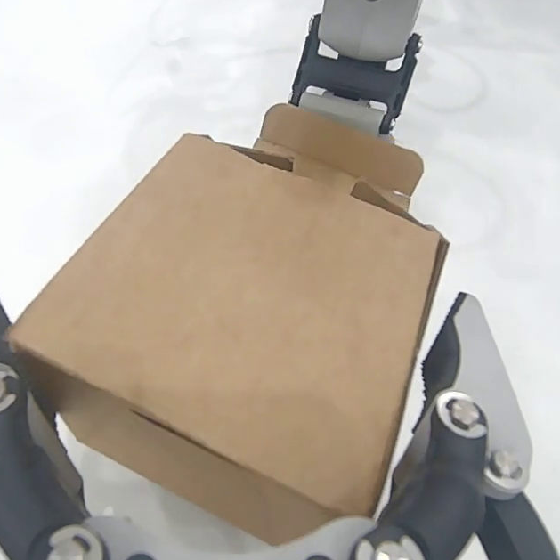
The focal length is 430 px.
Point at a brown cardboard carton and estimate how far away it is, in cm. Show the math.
Location: (231, 336)
Opposite edges: (104, 222), (408, 383)
Span in pixels = sqrt((408 - 104)**2 + (383 - 222)**2) = 344 px
Real span ~ 8.3 cm
Distance from the camera = focal length * real span / span in pixels = 430 * 8.3 / 344 = 10.4 cm
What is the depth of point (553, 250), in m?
0.214
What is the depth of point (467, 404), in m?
0.083
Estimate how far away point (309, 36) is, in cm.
18.7
